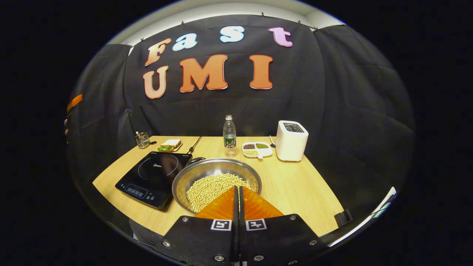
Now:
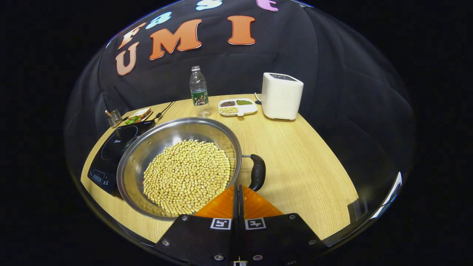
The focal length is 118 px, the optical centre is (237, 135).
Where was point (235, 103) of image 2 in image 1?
[255, 146]
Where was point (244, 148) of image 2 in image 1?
[263, 182]
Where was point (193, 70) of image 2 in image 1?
[226, 119]
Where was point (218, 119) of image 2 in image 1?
[243, 160]
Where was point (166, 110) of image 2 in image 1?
[196, 145]
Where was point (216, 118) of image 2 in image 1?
[241, 158]
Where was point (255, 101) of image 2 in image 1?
[271, 144]
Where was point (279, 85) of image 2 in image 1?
[290, 136]
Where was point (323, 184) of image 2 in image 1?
[315, 205]
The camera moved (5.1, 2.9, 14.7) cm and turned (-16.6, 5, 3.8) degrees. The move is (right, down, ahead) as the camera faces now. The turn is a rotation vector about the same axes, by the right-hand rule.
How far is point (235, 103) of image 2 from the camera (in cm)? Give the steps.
Same point in image 1: (255, 146)
Lens distortion: too large to triangulate
Depth by eye: about 51.0 cm
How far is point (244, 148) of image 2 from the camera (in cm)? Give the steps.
Same point in image 1: (263, 182)
Lens distortion: too large to triangulate
Depth by eye: about 30.3 cm
